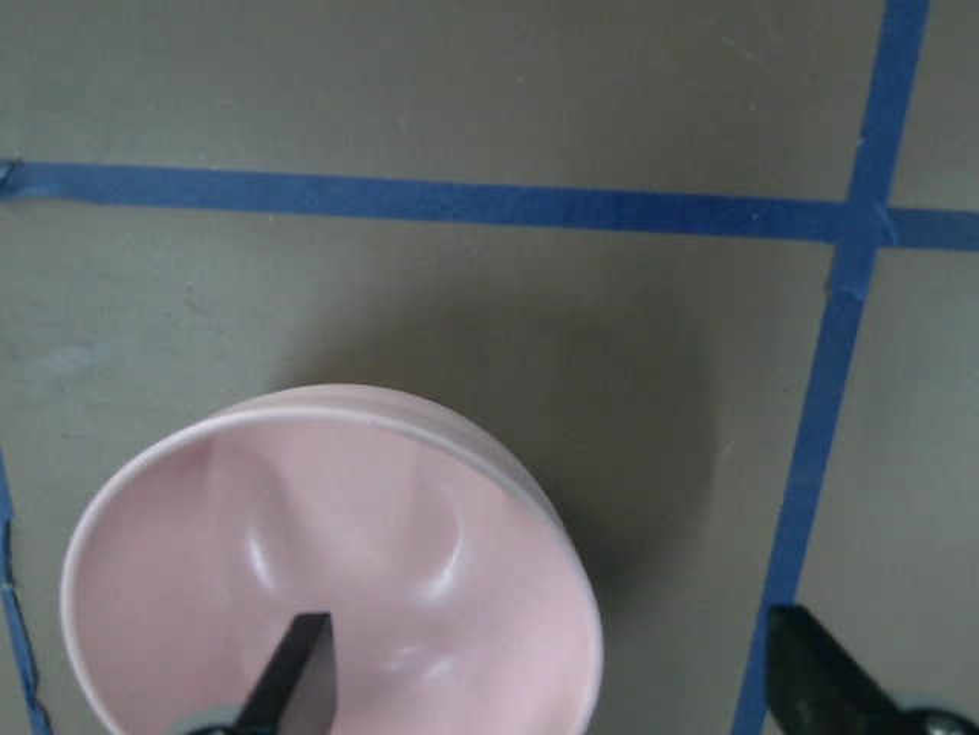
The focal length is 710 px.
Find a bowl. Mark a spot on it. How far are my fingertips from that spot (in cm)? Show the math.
Where the fingertips would meet: at (545, 625), depth ≈ 16.0 cm
Bowl: at (335, 565), depth ≈ 21.0 cm
Forward = object depth - fingertip depth = 21.0 - 16.0 = 5.0 cm
Right of the fingertips ≈ -5.8 cm
Down from the fingertips ≈ 0.0 cm
Total distance = sqrt(forward^2 + right^2 + down^2) = sqrt(5.0^2 + (-5.8)^2 + 0.0^2) = 7.7 cm
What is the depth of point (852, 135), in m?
0.165
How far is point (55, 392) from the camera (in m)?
0.197
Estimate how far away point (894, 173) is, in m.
0.168
